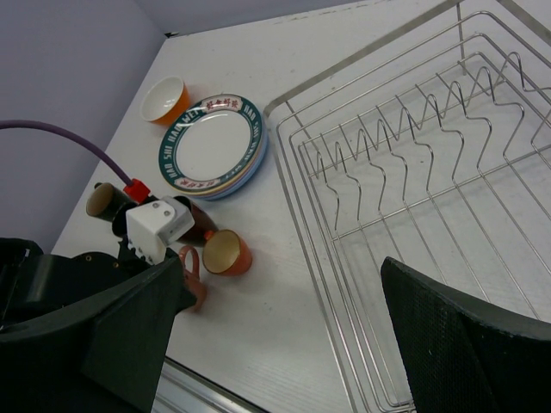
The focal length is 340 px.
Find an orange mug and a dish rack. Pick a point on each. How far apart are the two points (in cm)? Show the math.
Orange mug: at (226, 254), depth ≈ 46.0 cm
Dish rack: at (416, 163), depth ≈ 44.6 cm
Gap in the image plane ≈ 28.0 cm
Depth gap = 46.0 - 44.6 = 1.4 cm
Total distance = √(gap in the image plane² + depth gap²) = √(28.0² + 1.4²) = 28.0 cm
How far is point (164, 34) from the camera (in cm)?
95.3
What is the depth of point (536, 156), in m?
0.38
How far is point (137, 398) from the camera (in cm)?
10.2
